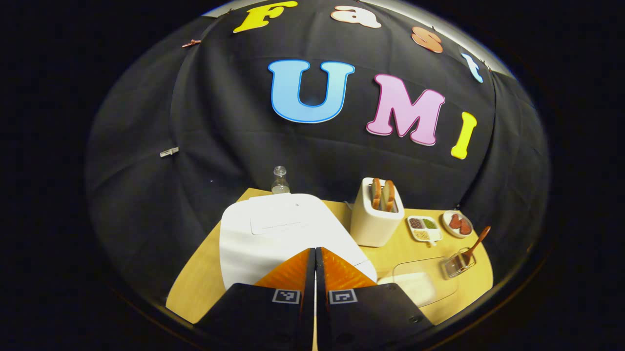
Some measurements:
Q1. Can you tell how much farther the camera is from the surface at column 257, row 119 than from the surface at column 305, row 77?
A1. 71 millimetres

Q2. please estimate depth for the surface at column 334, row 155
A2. 597 millimetres

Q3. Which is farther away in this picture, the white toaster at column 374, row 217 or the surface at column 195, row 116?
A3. the surface at column 195, row 116

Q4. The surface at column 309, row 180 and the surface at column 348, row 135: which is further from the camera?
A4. the surface at column 309, row 180

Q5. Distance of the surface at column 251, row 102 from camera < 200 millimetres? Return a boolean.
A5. false

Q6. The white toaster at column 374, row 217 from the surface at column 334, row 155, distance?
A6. 325 millimetres

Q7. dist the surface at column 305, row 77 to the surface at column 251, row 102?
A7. 235 millimetres

